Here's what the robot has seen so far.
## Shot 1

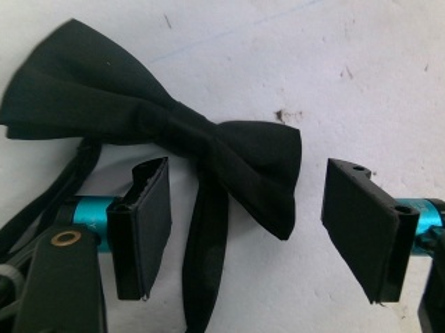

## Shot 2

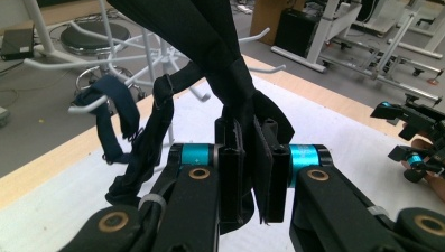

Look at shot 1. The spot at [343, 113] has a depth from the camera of 13.4 cm.
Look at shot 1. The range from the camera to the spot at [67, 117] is 8.5 cm.
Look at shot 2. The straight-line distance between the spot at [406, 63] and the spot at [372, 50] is 28.2 cm.
